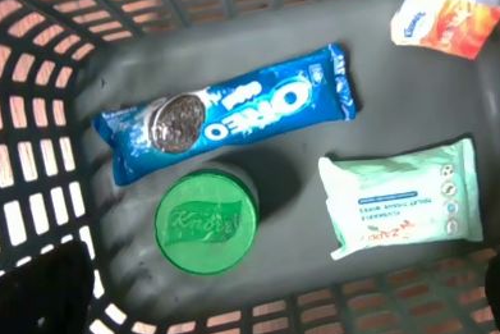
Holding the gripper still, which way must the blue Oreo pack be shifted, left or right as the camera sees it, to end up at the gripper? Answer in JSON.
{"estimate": "right"}
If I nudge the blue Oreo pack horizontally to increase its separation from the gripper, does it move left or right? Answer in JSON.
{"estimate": "left"}
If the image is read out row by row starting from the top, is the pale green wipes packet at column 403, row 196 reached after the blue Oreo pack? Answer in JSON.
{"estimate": "yes"}
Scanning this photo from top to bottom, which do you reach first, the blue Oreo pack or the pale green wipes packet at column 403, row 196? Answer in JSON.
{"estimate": "the blue Oreo pack"}
